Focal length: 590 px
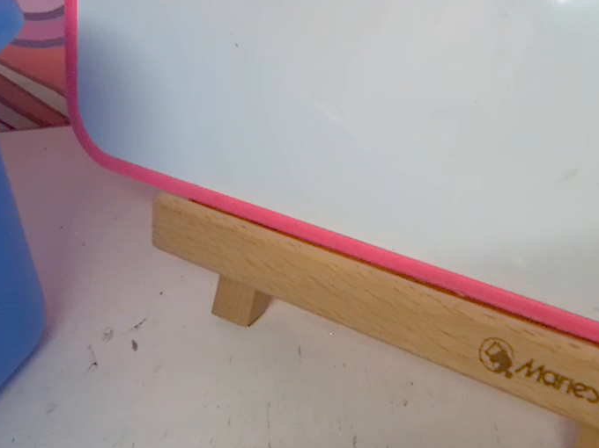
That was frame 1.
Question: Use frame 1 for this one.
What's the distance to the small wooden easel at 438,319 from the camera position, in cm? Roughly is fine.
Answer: Depth: 18 centimetres.

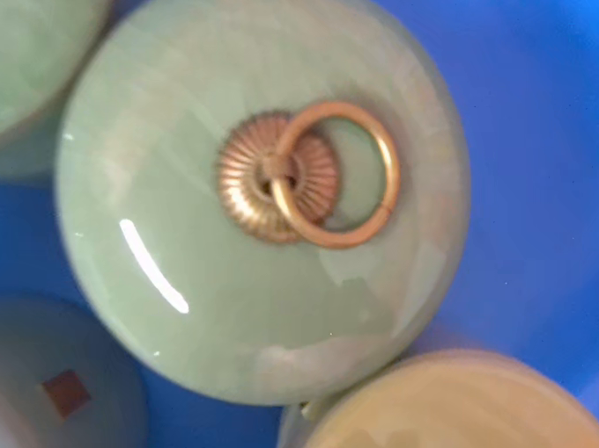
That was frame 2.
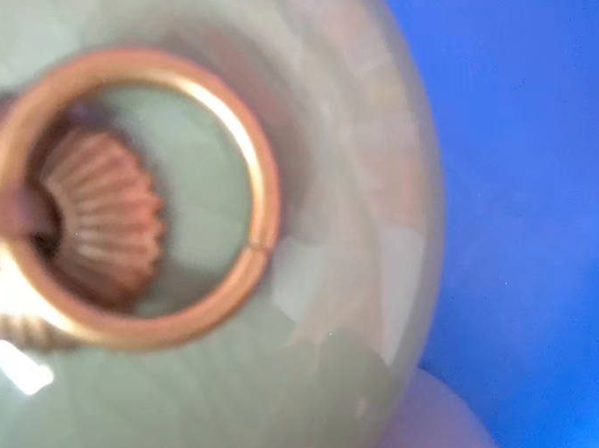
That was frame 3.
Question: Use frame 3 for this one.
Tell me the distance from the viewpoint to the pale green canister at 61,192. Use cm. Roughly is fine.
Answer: The camera is 6 centimetres from the pale green canister at 61,192.

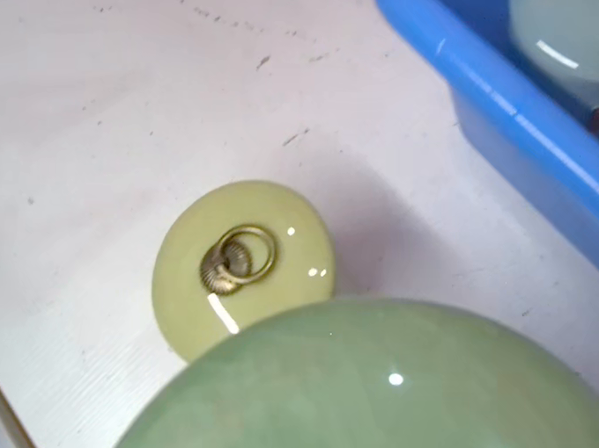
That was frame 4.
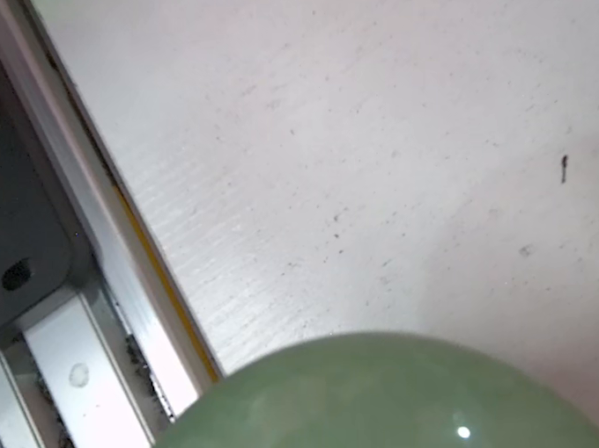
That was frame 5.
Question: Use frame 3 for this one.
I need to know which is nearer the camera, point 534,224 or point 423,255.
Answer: Point 423,255 is nearer.

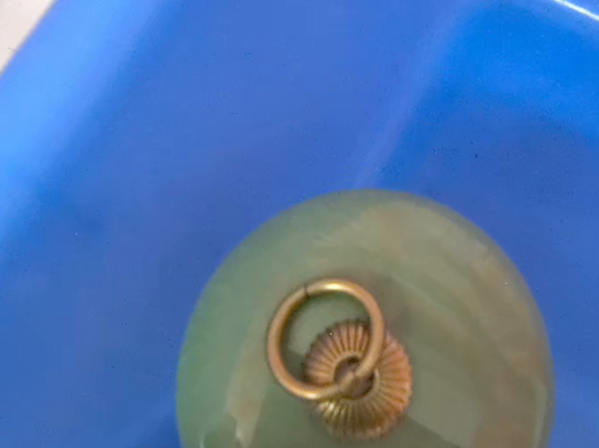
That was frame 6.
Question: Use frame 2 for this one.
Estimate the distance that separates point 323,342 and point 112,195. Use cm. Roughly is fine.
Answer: roughly 5 centimetres

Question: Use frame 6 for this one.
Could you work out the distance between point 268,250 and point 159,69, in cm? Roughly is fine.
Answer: It comes to 4 centimetres.

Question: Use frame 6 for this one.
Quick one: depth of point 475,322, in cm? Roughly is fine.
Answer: Close to 12 centimetres.

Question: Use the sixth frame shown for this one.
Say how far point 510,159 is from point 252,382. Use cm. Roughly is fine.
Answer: Estimated: 15 centimetres.

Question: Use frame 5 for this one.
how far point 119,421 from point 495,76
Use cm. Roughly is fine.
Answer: It comes to 14 centimetres.

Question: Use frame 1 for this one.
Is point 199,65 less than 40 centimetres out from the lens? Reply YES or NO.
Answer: YES.

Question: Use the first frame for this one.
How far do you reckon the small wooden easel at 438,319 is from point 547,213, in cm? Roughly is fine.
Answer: My estimate is 4 centimetres.

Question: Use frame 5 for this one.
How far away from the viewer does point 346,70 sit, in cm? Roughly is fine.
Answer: 17 centimetres, roughly.

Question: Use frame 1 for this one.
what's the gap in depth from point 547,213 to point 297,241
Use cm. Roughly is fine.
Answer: About 4 centimetres further away.

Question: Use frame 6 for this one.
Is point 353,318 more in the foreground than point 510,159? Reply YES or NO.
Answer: YES.

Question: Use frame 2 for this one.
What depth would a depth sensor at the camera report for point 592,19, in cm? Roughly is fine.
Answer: Estimated at 21 centimetres.

